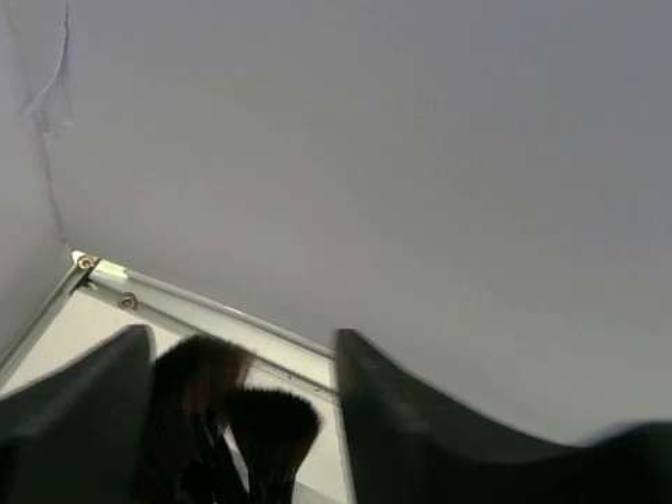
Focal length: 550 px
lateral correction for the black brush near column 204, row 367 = 0.5 inches to the left
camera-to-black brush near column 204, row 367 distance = 6.3 inches
